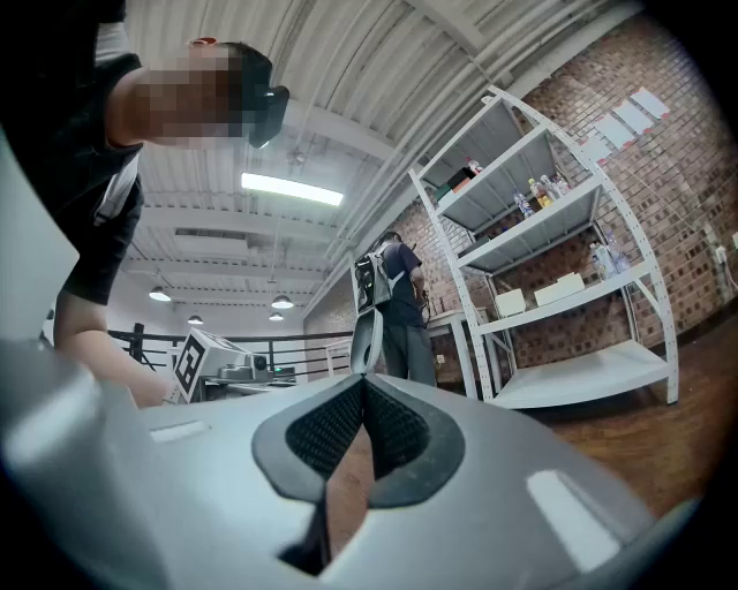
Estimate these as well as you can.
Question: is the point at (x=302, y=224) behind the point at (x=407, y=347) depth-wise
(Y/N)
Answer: Y.

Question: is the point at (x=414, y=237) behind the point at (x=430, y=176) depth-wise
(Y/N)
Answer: Y.

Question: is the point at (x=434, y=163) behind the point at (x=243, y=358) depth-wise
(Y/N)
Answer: Y.

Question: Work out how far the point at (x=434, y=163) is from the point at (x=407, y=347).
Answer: Roughly 135 centimetres.

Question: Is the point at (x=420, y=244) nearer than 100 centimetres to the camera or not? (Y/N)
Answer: N.

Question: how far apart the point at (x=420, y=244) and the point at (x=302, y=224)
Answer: Roughly 201 centimetres.

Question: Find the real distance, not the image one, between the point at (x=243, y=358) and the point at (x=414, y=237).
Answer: Roughly 219 centimetres.

